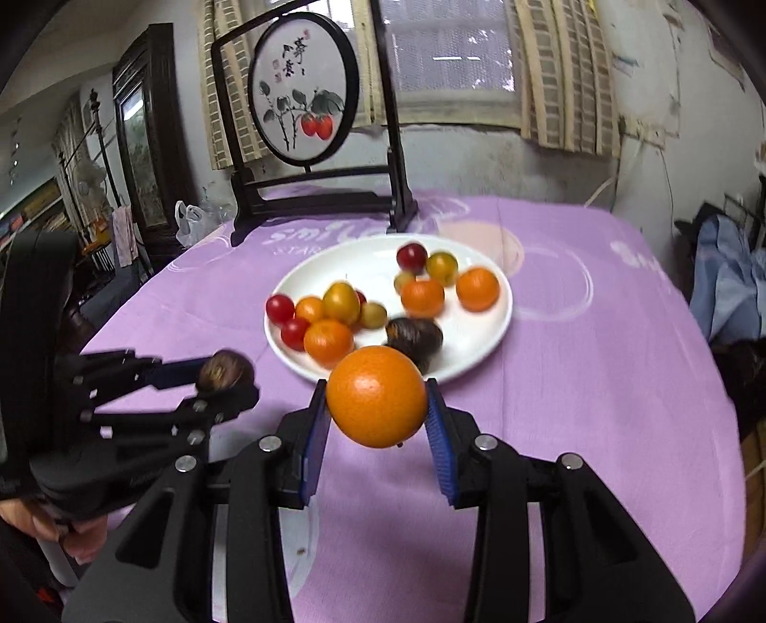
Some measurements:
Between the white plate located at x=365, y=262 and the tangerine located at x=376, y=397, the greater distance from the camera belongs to the white plate.
